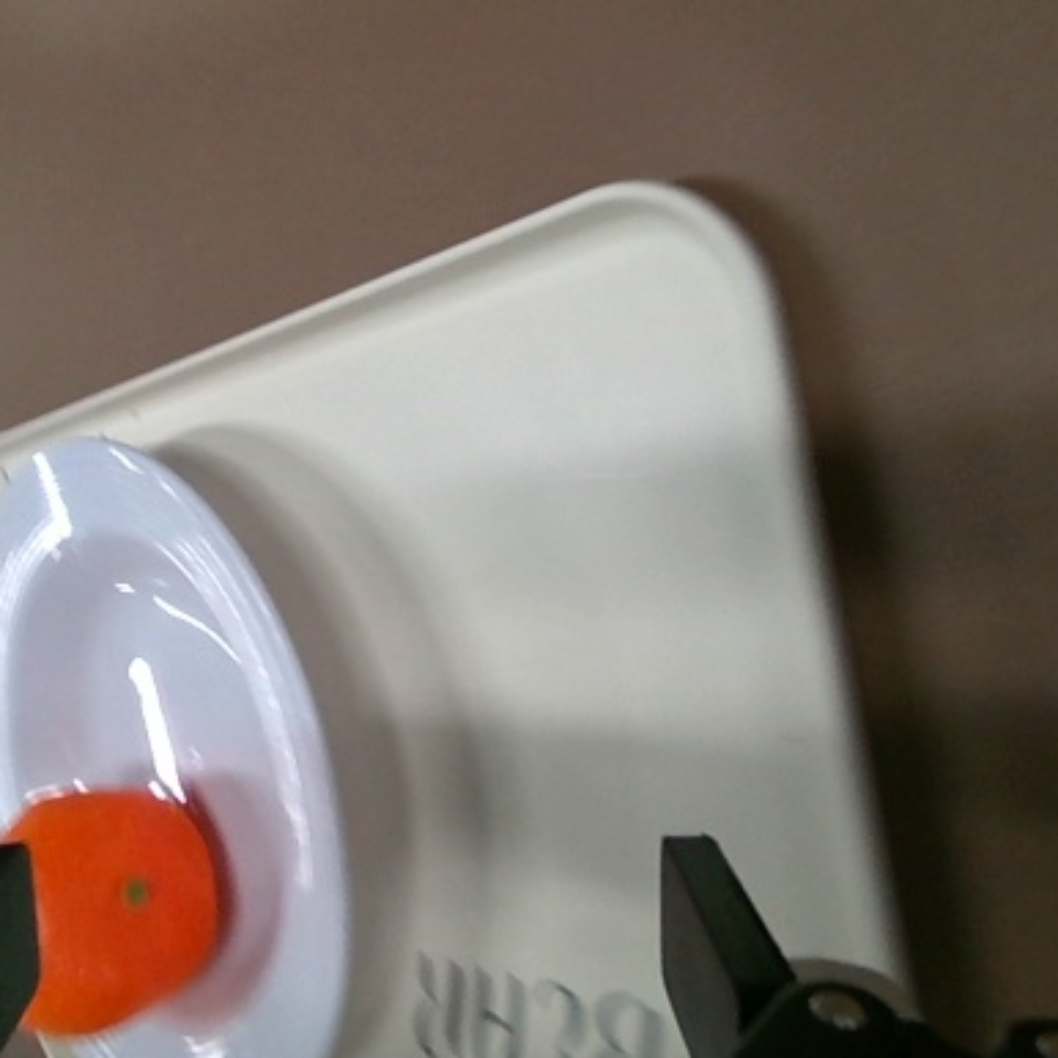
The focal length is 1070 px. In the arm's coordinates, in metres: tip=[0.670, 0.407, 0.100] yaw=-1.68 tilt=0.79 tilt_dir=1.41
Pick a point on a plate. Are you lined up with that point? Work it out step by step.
Plate: at (124, 683)
Where the gripper would land if lowered straight down: (687, 707)
Gap right in the image ≈ -0.210 m
Gap up in the image ≈ -0.031 m, ignoring height (the point only appears above the landing spot because of the viewpoint)
Image right, in the arm's axes = (cos(yaw), sin(yaw)) = (cos(-1.68), sin(-1.68)) = (-0.109, -0.994)
Image up, in the arm's axes = (-sin(yaw), cos(yaw)) = (0.994, -0.109)
Move = gap right · image right + gap up · image up = -0.210 · (-0.109, -0.994) + (-0.031) · (0.994, -0.109) = (-0.008, 0.212) m
Target = tip + move = (0.670, 0.407) + (-0.008, 0.212) = (0.662, 0.619) m
Length of the move = √((-0.008)² + 0.212²) = 0.212 m
Lined up (within 0.02 m)? 0.212 ≥ 0.02, so no
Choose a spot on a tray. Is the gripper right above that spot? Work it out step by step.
Tray: at (607, 604)
Where the gripper would land if lowered straight down: (687, 707)
Gap right in the image ≈ -0.021 m
Gap up in the image ≈ 0.021 m
Image right, in the arm's axes = (cos(yaw), sin(yaw)) = (cos(-1.68), sin(-1.68)) = (-0.109, -0.994)
Image up, in the arm's axes = (-sin(yaw), cos(yaw)) = (0.994, -0.109)
Move = gap right · image right + gap up · image up = -0.021 · (-0.109, -0.994) + 0.021 · (0.994, -0.109) = (0.023, 0.019) m
Target = tip + move = (0.670, 0.407) + (0.023, 0.019) = (0.693, 0.426) m
Length of the move = √(0.023² + 0.019²) = 0.030 m
Lined up (within 0.02 m)? 0.030 ≥ 0.02, so no
